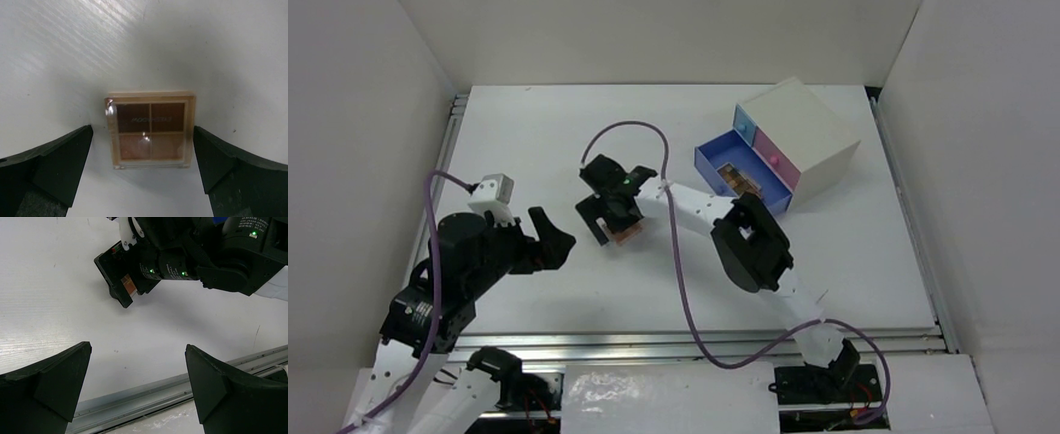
> What is the distance between the palette at (128,284) and the metal rail at (149,397), measured point to point?
246 mm.
> Guess how far the metal rail at (149,397) is from the lens.
392 mm.
> Compare pixel (126,393) with pixel (176,323): which one is closer to the camera?
Pixel (126,393).
> Distance from camera to pixel (233,238): does it exceed 90 mm? Reply YES or NO.
YES.
> camera to pixel (234,325) longer than camera to the palette at (128,284)? Reply YES or NO.
YES.
> Please report the distance between the lens and pixel (189,341).
454 mm.
